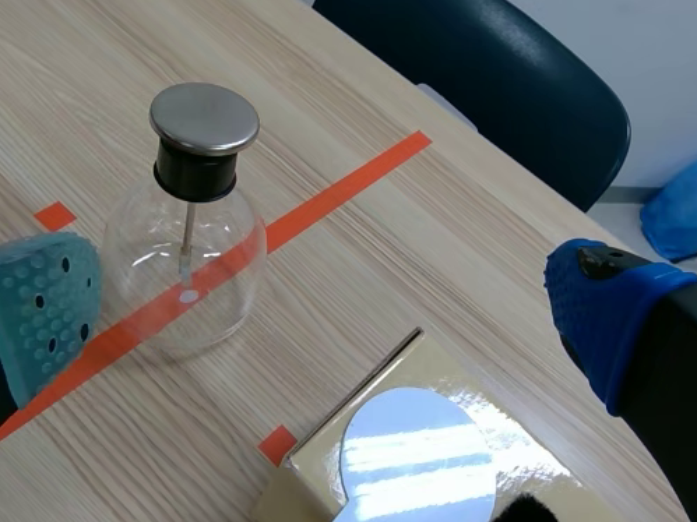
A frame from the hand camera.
Relative to the camera, the surface at (597, 211) sits at a depth of 69 in.
Checking the surface at (196, 239) against the surface at (134, 115), the one with less depth is the surface at (196, 239).
The surface at (680, 95) is at a depth of 55 in.
The depth at the surface at (197, 226) is 11 in.
Looking through the camera, the surface at (52, 224) is about 15 in away.
Taking depth into account, the surface at (680, 95) and the surface at (259, 243) are 58 in apart.
Straight-line distance, the surface at (597, 211) to the surface at (52, 224): 68 in.
The camera sees the surface at (259, 243) at a depth of 13 in.
